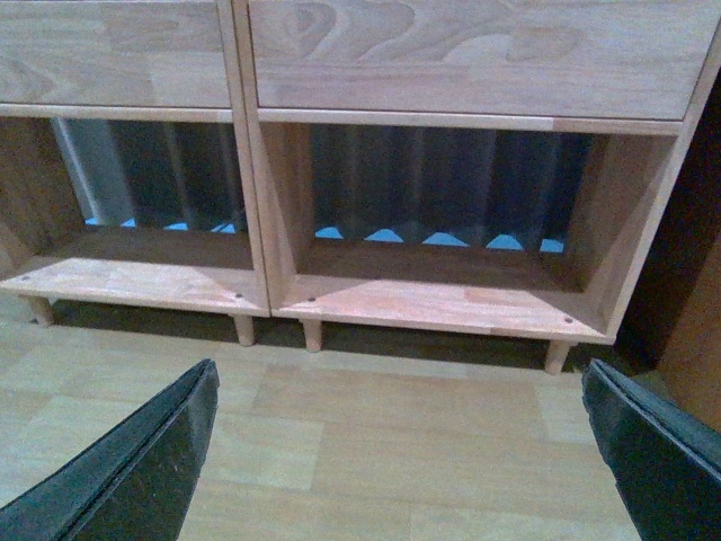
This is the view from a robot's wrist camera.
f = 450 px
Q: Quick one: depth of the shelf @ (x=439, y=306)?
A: Roughly 839mm from the viewpoint.
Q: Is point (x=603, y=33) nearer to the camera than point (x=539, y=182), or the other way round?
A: It's point (x=603, y=33).
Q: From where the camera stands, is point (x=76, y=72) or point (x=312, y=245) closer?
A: It looks like point (x=76, y=72) is nearer.
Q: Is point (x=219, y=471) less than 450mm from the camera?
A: no
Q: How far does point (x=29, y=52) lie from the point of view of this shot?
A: 628mm or so.
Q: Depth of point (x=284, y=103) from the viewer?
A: About 616mm.
